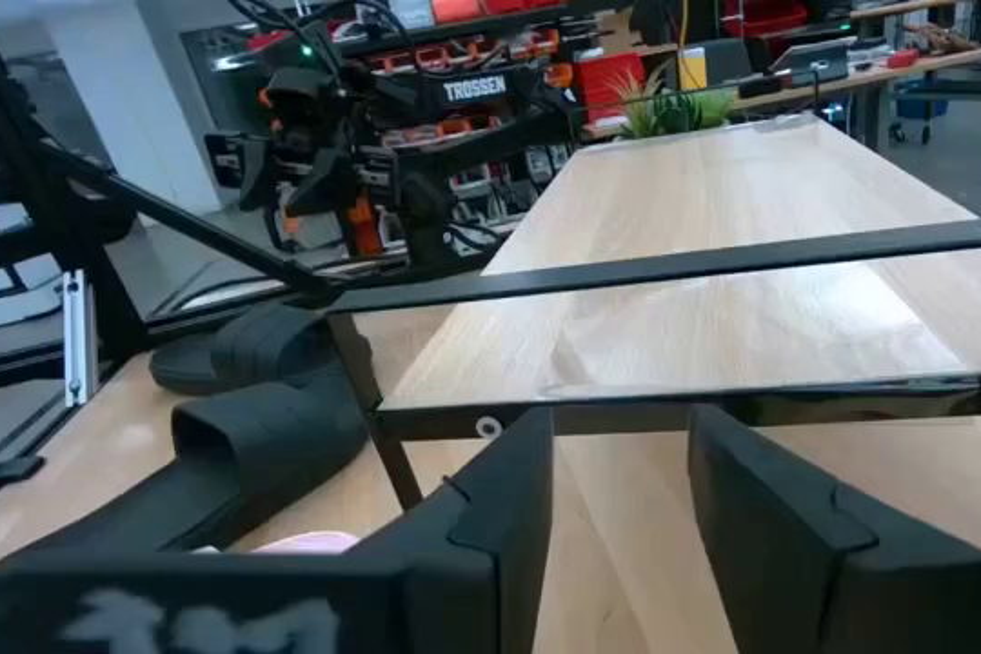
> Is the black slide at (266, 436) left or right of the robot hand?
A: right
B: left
B
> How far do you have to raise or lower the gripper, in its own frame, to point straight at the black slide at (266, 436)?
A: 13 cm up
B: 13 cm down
B
